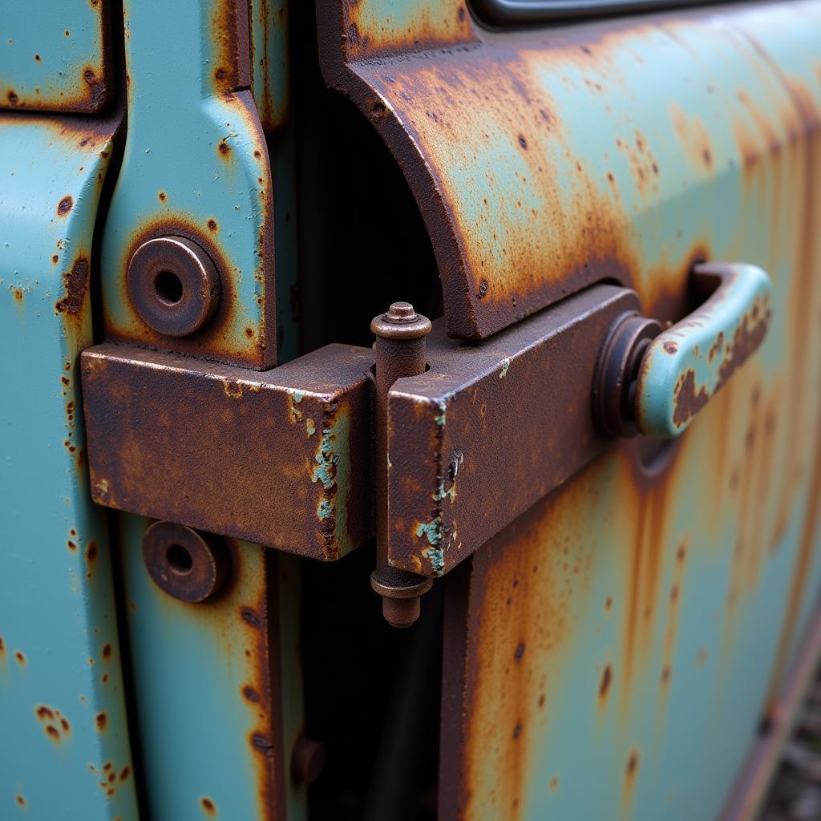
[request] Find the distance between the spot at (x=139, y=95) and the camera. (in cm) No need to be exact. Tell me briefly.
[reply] It's about 49 cm away.
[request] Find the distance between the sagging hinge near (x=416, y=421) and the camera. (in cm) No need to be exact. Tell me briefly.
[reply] It's about 46 cm away.
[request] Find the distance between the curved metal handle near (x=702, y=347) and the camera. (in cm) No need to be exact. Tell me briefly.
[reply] It's about 59 cm away.
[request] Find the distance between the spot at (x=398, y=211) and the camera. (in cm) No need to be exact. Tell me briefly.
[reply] It's about 60 cm away.
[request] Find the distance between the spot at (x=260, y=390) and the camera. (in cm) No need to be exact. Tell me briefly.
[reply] It's about 48 cm away.
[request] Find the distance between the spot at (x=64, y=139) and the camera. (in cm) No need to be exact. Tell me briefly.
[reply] It's about 50 cm away.
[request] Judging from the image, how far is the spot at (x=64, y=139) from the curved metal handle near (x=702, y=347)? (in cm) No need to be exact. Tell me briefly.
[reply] Estimated: 25 cm.
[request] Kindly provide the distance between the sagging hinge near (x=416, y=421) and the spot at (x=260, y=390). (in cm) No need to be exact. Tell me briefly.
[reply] Estimated: 5 cm.
